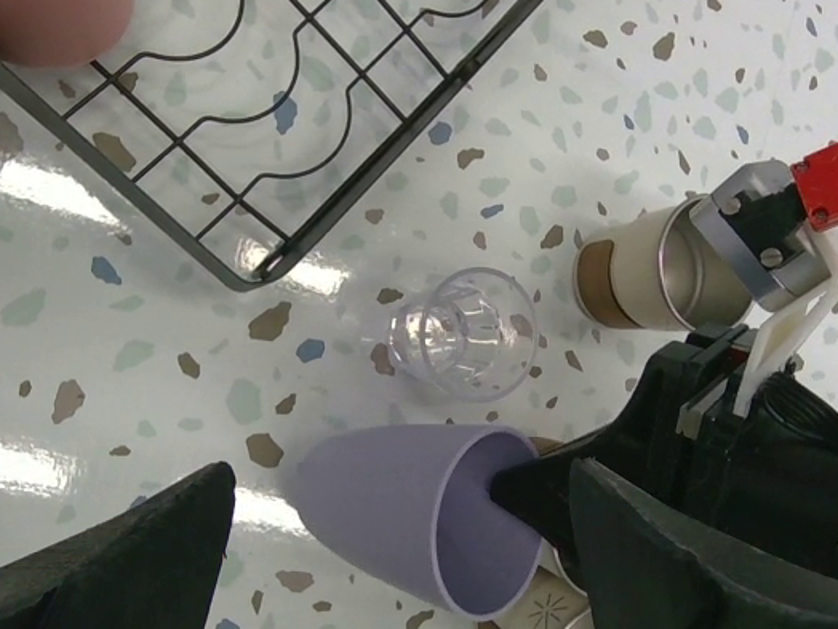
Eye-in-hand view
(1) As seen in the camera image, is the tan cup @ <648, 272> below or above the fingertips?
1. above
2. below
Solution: 1.
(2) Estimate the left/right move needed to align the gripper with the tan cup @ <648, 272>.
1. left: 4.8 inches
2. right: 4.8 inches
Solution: 2.
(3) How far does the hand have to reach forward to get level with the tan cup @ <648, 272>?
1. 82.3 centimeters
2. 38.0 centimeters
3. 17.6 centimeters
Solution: 3.
